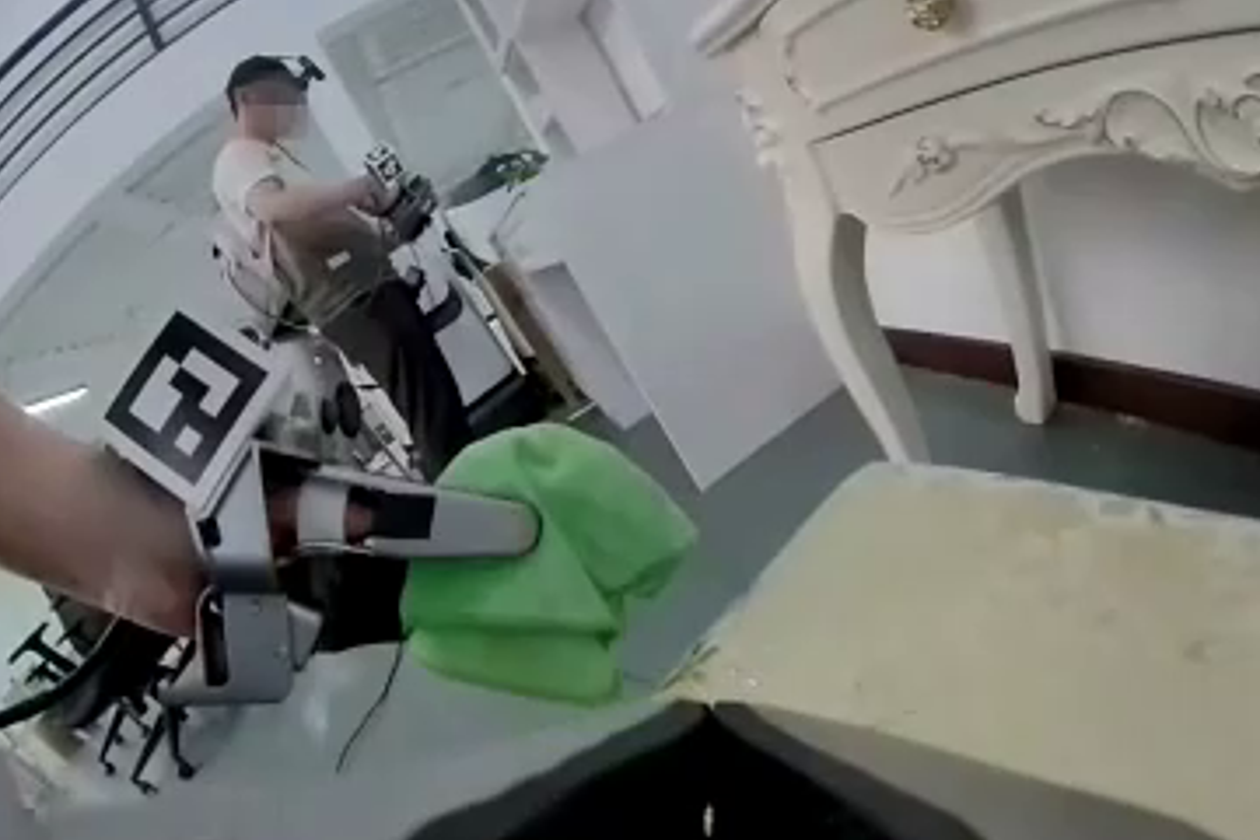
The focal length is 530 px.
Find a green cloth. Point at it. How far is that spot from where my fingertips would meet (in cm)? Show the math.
Where the fingertips would meet: at (676, 689), depth: about 10.7 cm
Green cloth: at (533, 621), depth: about 23.5 cm
Forward = object depth - fingertip depth = 23.5 - 10.7 = 12.8 cm
Right of the fingertips: about -7.6 cm
Down from the fingertips: about 3.2 cm
Total distance = sqrt(forward^2 + right^2 + down^2) = sqrt(12.8^2 + (-7.6)^2 + 3.2^2) = 15.2 cm
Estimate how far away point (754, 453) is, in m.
1.289
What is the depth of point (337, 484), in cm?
19.1
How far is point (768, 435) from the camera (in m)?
1.296
